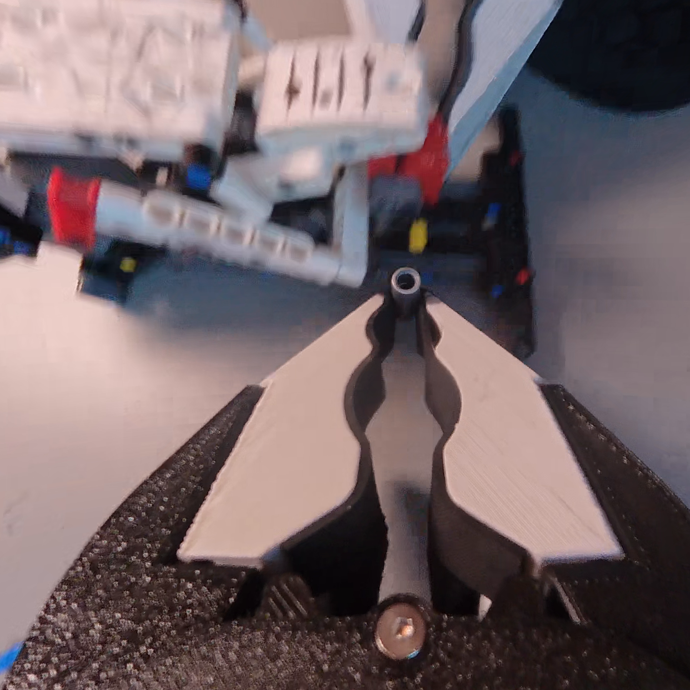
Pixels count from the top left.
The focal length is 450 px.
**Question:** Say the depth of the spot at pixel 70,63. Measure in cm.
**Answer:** Approximately 11.0 centimeters

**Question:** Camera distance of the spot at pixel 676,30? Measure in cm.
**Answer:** Approximately 15.3 centimeters

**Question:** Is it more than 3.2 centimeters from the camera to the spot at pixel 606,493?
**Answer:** Yes

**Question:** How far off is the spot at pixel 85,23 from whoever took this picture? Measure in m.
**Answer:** Approximately 0.113 meters

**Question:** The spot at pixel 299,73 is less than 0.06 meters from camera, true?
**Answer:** No

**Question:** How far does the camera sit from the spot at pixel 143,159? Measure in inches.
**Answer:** Approximately 4.4 inches

